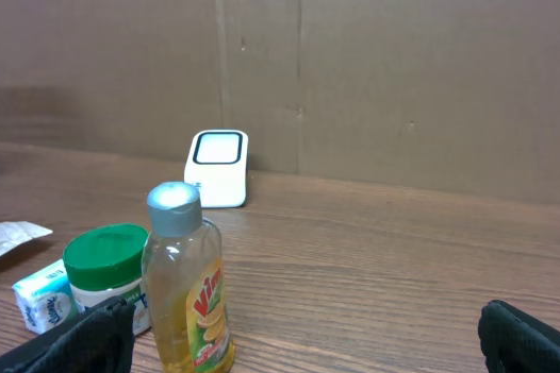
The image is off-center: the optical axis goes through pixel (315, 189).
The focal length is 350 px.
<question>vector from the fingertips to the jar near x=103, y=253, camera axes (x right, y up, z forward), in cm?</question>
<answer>[-17.2, -1.7, 18.4]</answer>
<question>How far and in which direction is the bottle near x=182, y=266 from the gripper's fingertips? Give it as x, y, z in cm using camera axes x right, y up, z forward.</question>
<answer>[-8.2, -1.3, 11.8]</answer>
